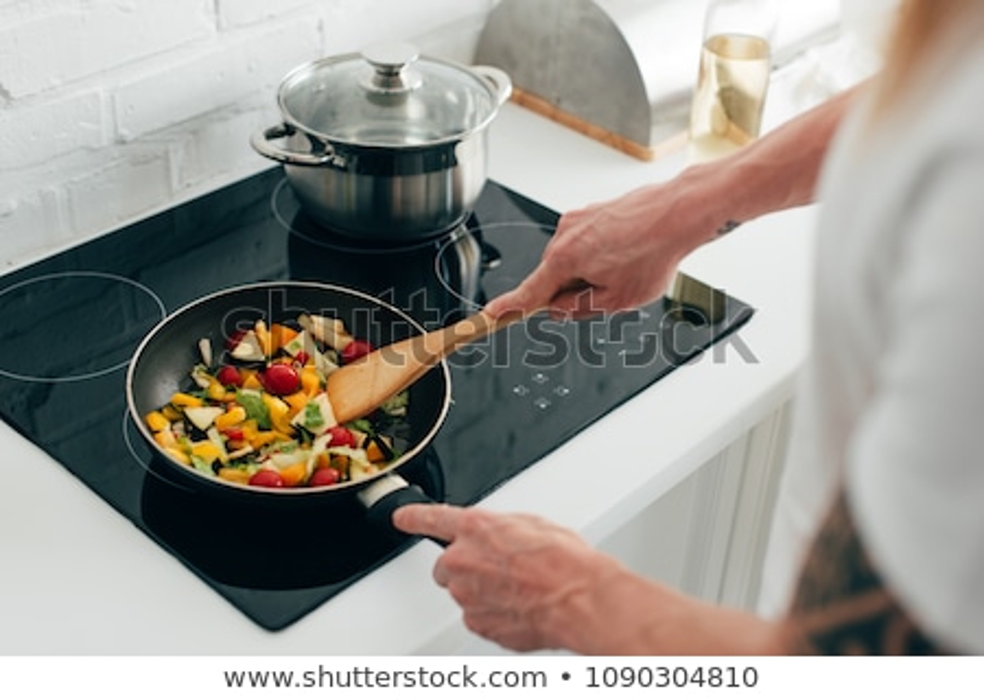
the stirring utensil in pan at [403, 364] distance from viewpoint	69.5 in
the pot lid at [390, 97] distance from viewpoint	78.2 in
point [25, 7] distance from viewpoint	73.5 in
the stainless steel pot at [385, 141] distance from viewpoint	78.3 in
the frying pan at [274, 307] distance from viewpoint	73.0 in
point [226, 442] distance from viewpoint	68.1 in
